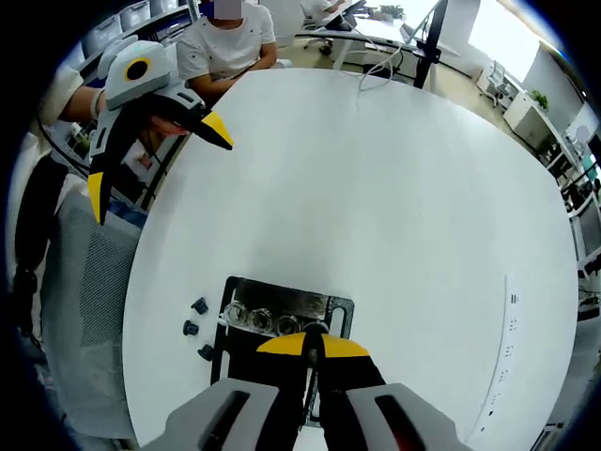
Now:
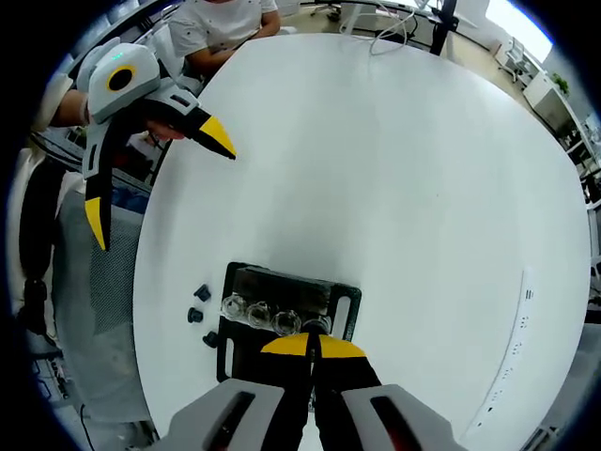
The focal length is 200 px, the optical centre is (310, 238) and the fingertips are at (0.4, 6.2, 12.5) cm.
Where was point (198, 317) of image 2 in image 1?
[194, 329]
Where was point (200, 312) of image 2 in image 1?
[196, 325]
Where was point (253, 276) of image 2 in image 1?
[254, 285]
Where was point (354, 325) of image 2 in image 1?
[349, 333]
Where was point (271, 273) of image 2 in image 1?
[270, 284]
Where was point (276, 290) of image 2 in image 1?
[277, 297]
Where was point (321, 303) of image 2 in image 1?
[319, 309]
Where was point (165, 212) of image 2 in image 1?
[163, 225]
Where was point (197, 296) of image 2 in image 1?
[194, 308]
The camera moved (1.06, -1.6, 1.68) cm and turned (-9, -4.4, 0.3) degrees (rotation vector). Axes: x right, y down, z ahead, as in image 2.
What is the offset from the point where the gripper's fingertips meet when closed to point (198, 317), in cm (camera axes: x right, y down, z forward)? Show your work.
Same point in image 1: (194, 329)
Lens distortion: too large to triangulate
Depth by eye: about 18.4 cm
Right of the camera: about -12.3 cm
Down from the camera: about 8.8 cm
Offset = (right, down, depth) - fingertips = (-12.3, 8.8, 18.4) - (0.4, 6.2, 12.5) = (-12.7, 2.6, 5.9) cm
Would closing now pinch that exact spot? no
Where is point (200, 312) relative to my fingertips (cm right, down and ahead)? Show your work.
Same point in image 1: (196, 325)
Lens distortion: too large to triangulate
Depth by eye: about 19.0 cm
Right of the camera: about -12.4 cm
Down from the camera: about 8.4 cm
Offset = (right, down, depth) - fingertips = (-12.4, 8.4, 19.0) - (0.4, 6.2, 12.5) = (-12.8, 2.2, 6.5) cm
Would closing now pinch that exact spot? no
